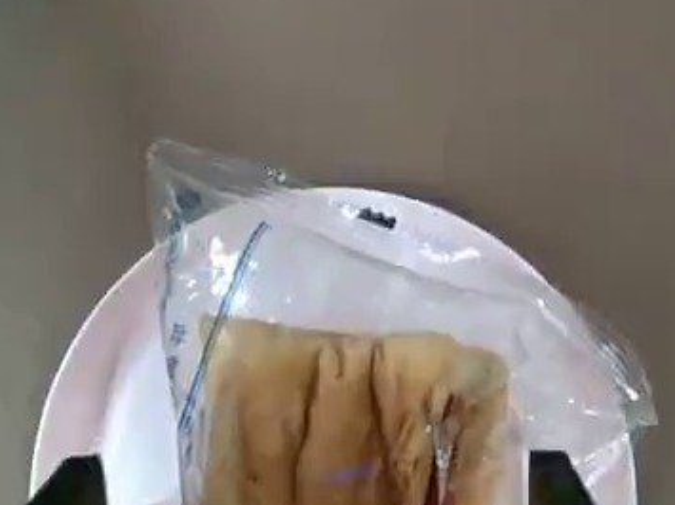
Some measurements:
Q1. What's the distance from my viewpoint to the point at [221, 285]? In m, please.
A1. ~0.252 metres

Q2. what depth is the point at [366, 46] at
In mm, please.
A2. ~262 millimetres

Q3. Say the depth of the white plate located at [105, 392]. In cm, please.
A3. ~25.0 centimetres

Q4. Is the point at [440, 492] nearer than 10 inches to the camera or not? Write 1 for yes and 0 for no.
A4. 1

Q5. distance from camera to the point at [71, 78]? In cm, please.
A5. ~27.2 centimetres

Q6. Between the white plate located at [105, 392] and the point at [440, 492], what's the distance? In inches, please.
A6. ~5.1 inches

